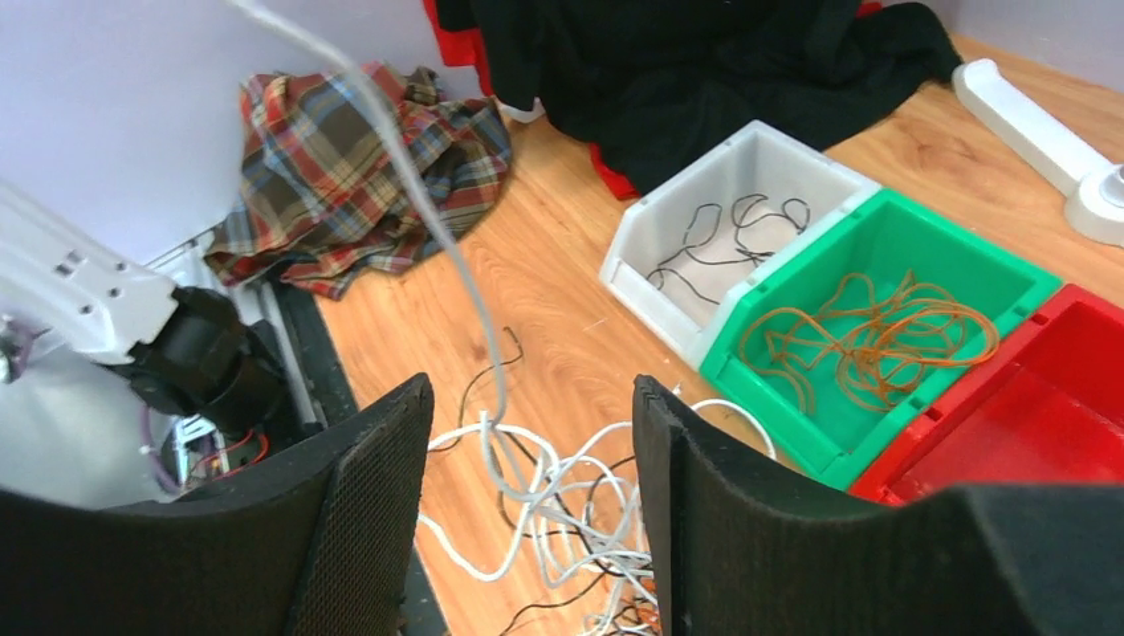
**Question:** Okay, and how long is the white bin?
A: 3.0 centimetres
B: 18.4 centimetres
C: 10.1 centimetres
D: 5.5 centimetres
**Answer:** B

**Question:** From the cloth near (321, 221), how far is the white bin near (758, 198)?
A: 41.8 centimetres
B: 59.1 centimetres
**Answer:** A

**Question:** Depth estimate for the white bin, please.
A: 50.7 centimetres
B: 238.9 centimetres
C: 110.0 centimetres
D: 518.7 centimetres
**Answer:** A

